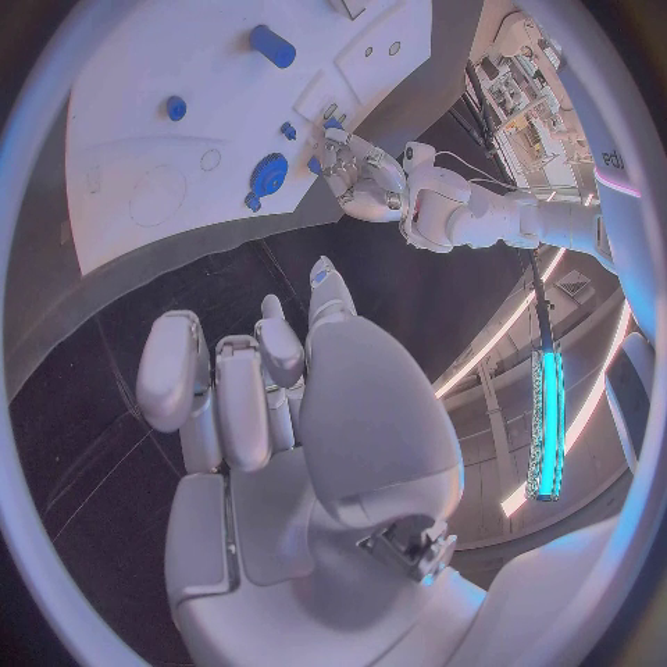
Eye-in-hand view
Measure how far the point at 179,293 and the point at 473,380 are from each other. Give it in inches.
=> About 128.6 inches, straight-line.
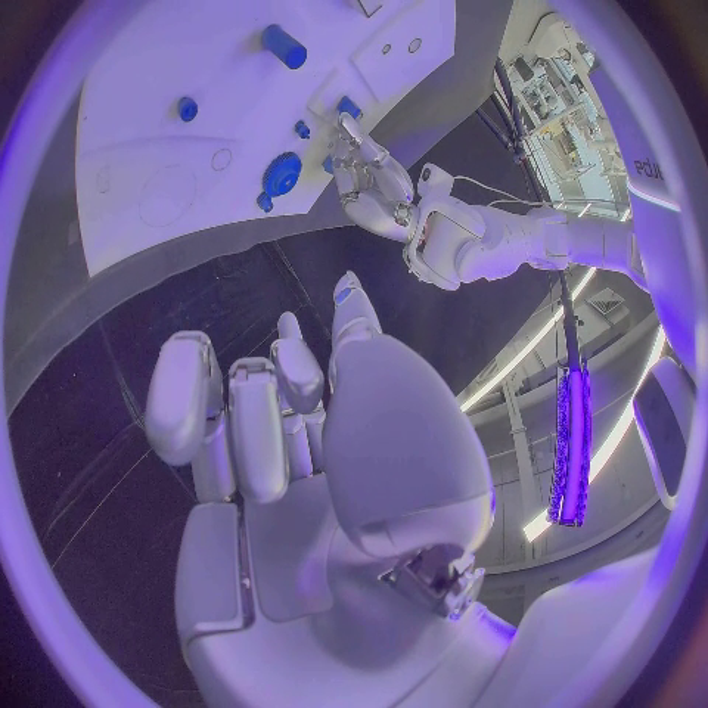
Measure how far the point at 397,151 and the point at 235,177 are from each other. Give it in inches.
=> About 16.9 inches, straight-line.
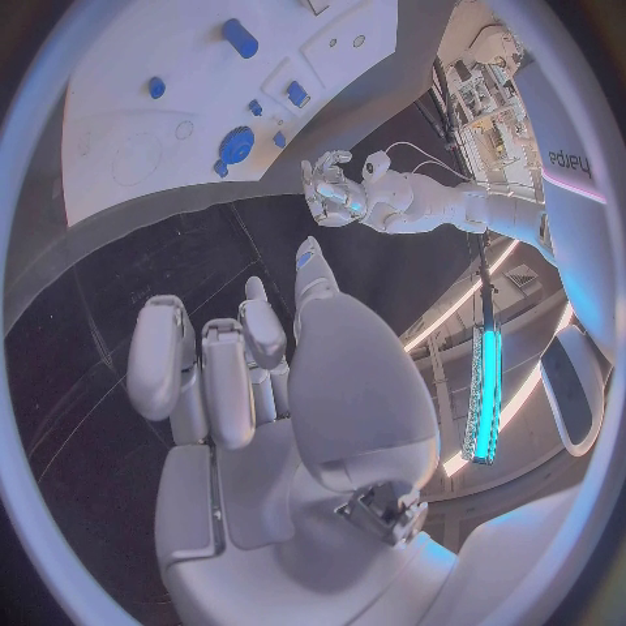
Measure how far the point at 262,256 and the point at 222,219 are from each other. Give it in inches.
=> About 11.5 inches, straight-line.
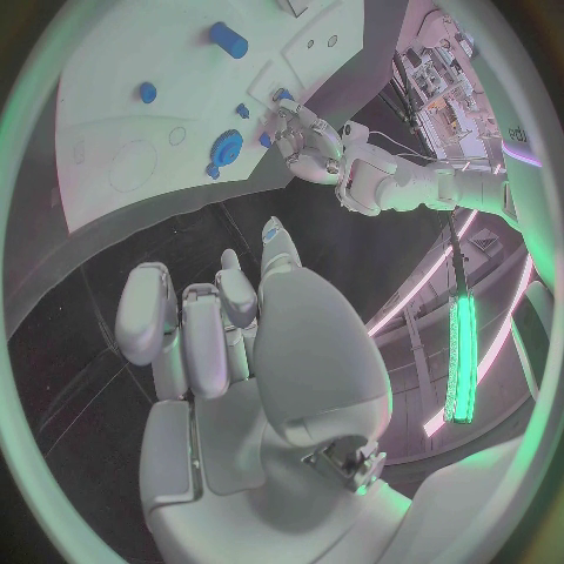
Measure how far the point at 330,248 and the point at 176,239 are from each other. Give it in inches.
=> About 37.5 inches, straight-line.
